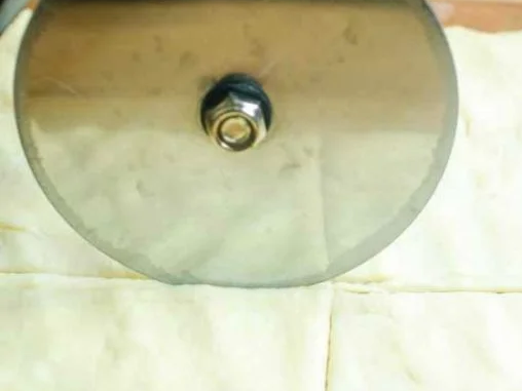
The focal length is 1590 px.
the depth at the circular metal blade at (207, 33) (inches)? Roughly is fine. 12 in
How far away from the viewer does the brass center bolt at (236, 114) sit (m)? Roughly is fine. 0.30 m
